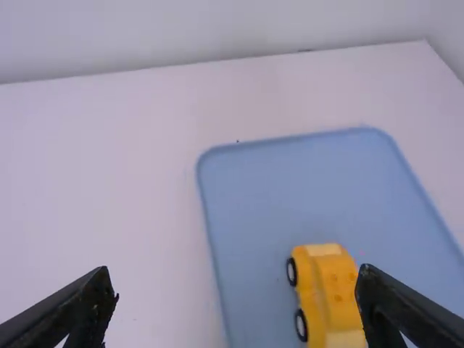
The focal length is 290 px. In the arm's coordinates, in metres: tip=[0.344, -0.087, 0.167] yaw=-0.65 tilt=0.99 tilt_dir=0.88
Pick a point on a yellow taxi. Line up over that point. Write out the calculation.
Yellow taxi: at (330, 291)
Spot straight below the gripper: (223, 322)
Error right in the image ≈ 0.086 m
Error up in the image ≈ 0.019 m
Image right, in the arm's axes = (cos(yaw), sin(yaw)) = (cos(-0.65), sin(-0.65)) = (0.796, -0.605)
Image up, in the arm's axes = (-sin(yaw), cos(yaw)) = (0.605, 0.796)
Move = error right × image right + error up × image up = 0.086 × (0.796, -0.605) + 0.019 × (0.605, 0.796) = (0.080, -0.037) m
Target = tip + move = (0.344, -0.087) + (0.080, -0.037) = (0.424, -0.124) m
Length of the move = √(0.080² + (-0.037)²) = 0.088 m
Already lined up (within 0.02 m)? 0.088 ≥ 0.02, so no
